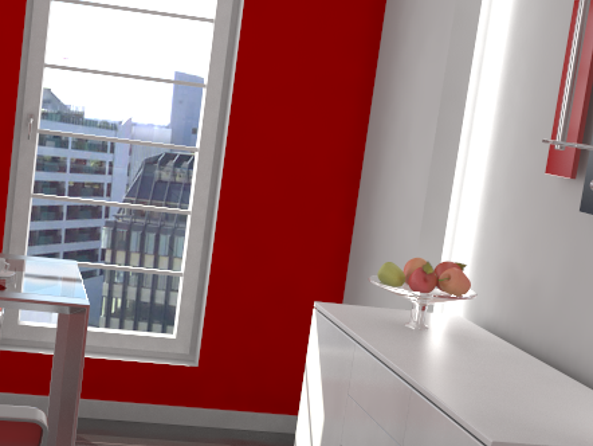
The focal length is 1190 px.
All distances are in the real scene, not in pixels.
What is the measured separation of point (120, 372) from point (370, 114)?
1.75 meters

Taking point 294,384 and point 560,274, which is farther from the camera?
point 294,384

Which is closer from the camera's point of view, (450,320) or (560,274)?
(560,274)

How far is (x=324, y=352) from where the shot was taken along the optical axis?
176 inches

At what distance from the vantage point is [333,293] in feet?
19.5

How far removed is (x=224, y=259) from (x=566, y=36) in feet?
6.92

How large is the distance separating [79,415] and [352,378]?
2.07 m

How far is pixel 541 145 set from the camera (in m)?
4.47

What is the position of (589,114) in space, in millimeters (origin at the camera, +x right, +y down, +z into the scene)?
(989, -362, 4134)

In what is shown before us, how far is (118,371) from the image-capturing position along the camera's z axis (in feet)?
18.8

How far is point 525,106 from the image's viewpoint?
15.2ft

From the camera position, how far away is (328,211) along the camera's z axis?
588 centimetres

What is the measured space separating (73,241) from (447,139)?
192 centimetres

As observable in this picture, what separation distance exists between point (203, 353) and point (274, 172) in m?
0.96

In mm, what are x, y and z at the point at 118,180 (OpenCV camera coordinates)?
(-864, -205, 5752)

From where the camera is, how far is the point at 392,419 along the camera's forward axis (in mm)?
3658

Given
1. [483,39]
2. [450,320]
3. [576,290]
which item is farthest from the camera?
[483,39]

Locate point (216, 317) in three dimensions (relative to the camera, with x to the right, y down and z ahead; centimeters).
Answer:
(-39, 47, 582)

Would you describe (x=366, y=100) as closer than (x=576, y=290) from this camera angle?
No

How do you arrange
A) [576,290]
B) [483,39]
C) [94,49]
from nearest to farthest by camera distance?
1. [576,290]
2. [483,39]
3. [94,49]

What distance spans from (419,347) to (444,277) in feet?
1.21

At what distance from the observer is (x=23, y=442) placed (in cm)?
280

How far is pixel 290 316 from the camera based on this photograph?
19.4ft
